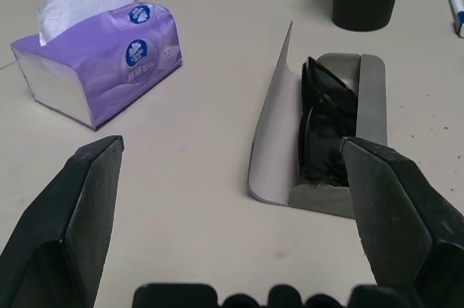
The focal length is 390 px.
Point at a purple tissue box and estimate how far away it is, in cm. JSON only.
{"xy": [91, 71], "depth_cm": 29.9}
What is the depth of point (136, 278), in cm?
21.9
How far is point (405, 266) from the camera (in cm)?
8.4
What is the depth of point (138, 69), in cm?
33.6
